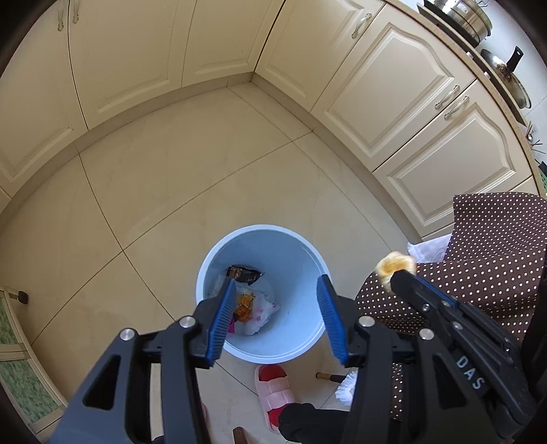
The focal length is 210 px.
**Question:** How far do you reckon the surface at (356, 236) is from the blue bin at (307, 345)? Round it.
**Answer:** 0.59 metres

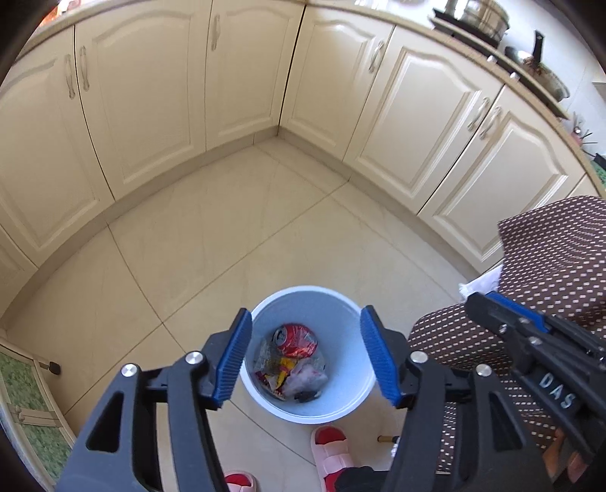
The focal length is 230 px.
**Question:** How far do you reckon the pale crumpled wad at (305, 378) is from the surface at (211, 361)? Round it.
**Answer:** 0.51 metres

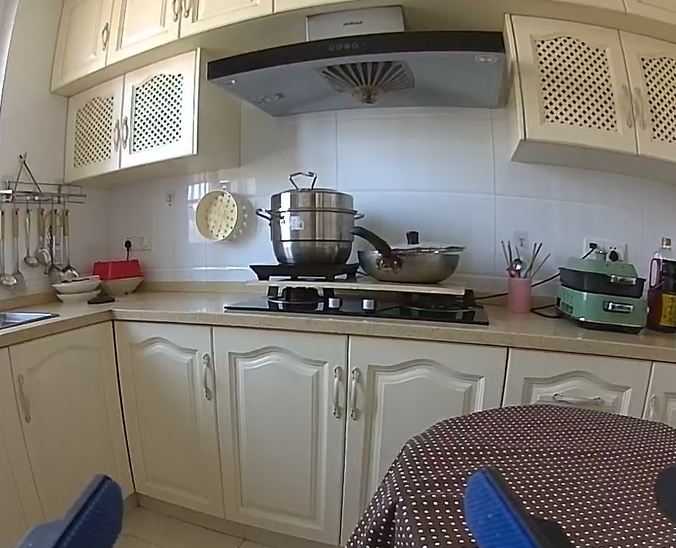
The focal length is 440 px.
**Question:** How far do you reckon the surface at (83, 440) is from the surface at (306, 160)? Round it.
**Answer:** 1.34 metres

